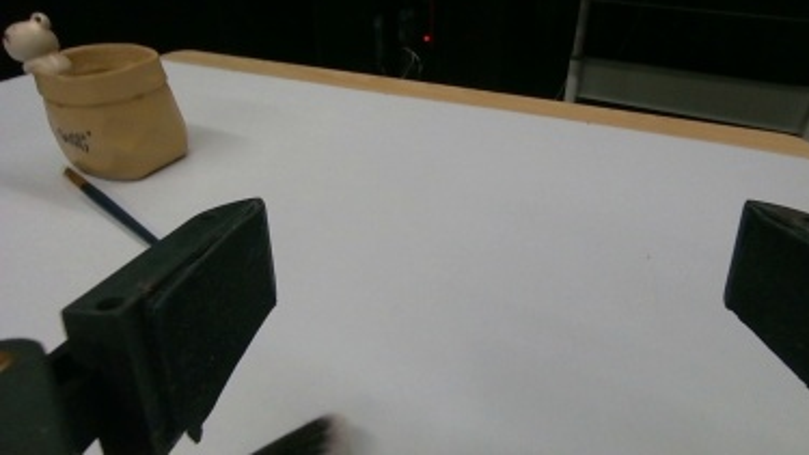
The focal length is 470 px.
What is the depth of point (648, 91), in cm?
161.5
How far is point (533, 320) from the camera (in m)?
0.221
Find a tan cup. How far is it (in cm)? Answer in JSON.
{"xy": [119, 128], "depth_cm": 30.9}
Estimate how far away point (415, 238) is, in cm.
27.4
